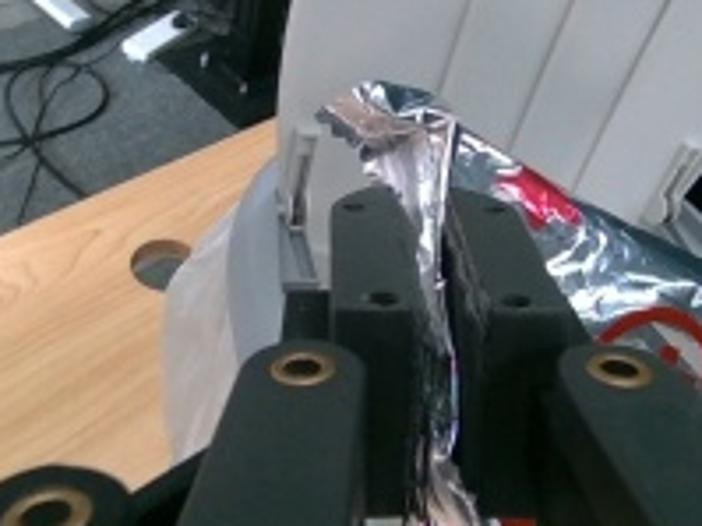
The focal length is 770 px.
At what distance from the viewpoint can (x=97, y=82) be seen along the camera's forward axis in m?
1.646

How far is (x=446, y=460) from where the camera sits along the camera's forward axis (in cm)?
9.2

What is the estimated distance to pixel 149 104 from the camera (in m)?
1.639

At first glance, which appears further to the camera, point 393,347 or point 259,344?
point 259,344

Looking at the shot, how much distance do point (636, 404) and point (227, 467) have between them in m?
0.038

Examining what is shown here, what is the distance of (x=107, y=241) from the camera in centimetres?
53.9

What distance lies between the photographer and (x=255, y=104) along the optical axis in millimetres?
1692

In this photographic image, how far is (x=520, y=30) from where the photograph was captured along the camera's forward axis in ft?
0.720

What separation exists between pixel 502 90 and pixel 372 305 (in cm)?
16.3

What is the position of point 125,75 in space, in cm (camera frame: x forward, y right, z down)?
(167.9, -49.0, -40.7)

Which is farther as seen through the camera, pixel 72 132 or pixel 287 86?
pixel 72 132

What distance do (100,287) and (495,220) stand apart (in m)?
0.444

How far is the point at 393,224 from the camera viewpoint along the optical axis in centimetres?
10.7

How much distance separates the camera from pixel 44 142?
1.484 m

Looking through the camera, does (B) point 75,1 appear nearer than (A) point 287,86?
No

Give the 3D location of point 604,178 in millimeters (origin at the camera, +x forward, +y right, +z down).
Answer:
(272, 91, -30)

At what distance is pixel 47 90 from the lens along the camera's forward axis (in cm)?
159.0

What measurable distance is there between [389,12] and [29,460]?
33.3cm

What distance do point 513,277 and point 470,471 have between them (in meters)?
0.023

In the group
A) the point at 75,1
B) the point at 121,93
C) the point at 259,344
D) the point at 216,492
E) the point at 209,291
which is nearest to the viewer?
the point at 216,492

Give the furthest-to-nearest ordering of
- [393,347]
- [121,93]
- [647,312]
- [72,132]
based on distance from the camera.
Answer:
1. [121,93]
2. [72,132]
3. [647,312]
4. [393,347]

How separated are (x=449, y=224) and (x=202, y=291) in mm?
147

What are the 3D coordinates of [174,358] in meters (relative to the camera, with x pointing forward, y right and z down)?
(0.270, -0.062, 0.033)
